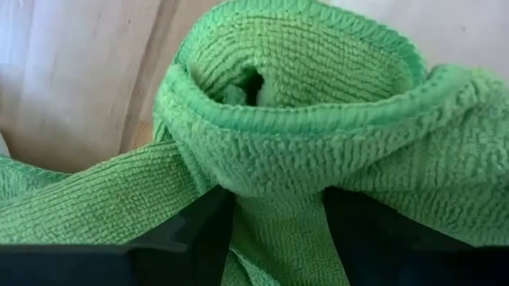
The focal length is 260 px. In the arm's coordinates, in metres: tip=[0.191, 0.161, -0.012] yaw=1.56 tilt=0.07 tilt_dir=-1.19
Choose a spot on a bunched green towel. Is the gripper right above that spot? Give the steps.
Bunched green towel: at (302, 151)
Going straight down, the gripper lands at: (280, 190)
Offset right in the image: about 0.005 m
Offset up in the image: about 0.029 m
Image right, in the arm's axes = (cos(yaw), sin(yaw)) = (cos(1.56), sin(1.56)) = (0.011, 1.000)
Image up, in the arm's axes = (-sin(yaw), cos(yaw)) = (-1.000, 0.011)
Move = offset right * image right + offset up * image up = 0.005 * (0.011, 1.000) + 0.029 * (-1.000, 0.011) = (-0.029, 0.005) m
Goal = tip + move = (0.191, 0.161) + (-0.029, 0.005) = (0.162, 0.166) m
Distance to move = sqrt((-0.029)^2 + 0.005^2) = 0.029 m
Lined up (within 0.02 m)? 0.029 >= 0.02, so no
